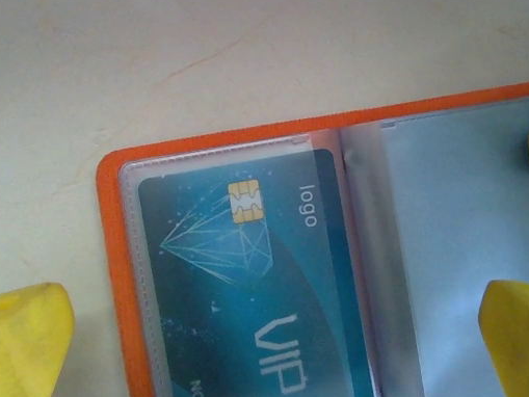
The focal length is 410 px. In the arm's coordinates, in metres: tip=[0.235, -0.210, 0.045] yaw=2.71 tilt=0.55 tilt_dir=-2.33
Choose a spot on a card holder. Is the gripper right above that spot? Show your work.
Card holder: at (114, 246)
Where the gripper would land: (259, 279)
Gap right in the picture: about -0.040 m
Gap up in the picture: about 0.010 m
Picture right, in the arm's axes = (cos(yaw), sin(yaw)) = (cos(2.71), sin(2.71)) = (-0.908, 0.418)
Picture up, in the arm's axes = (-sin(yaw), cos(yaw)) = (-0.418, -0.908)
Move = gap right * picture right + gap up * picture up = -0.040 * (-0.908, 0.418) + 0.010 * (-0.418, -0.908) = (0.032, -0.026) m
New position = tip + move = (0.235, -0.210) + (0.032, -0.026) = (0.267, -0.236) m
Length of the move = sqrt(0.032^2 + (-0.026)^2) = 0.041 m
Lined up (within 0.02 m)? 0.041 >= 0.02, so no
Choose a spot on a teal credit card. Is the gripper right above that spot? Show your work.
Teal credit card: at (247, 287)
Where the gripper would land: (259, 279)
Gap right in the picture: about -0.003 m
Gap up in the picture: about -0.001 m
Picture right, in the arm's axes = (cos(yaw), sin(yaw)) = (cos(2.71), sin(2.71)) = (-0.908, 0.418)
Picture up, in the arm's axes = (-sin(yaw), cos(yaw)) = (-0.418, -0.908)
Move = gap right * picture right + gap up * picture up = -0.003 * (-0.908, 0.418) + (-0.001) * (-0.418, -0.908) = (0.003, 0.000) m
New position = tip + move = (0.235, -0.210) + (0.003, 0.000) = (0.238, -0.210) m
Length of the move = sqrt(0.003^2 + 0.000^2) = 0.003 m
Lined up (within 0.02 m)? 0.003 < 0.02, so yes
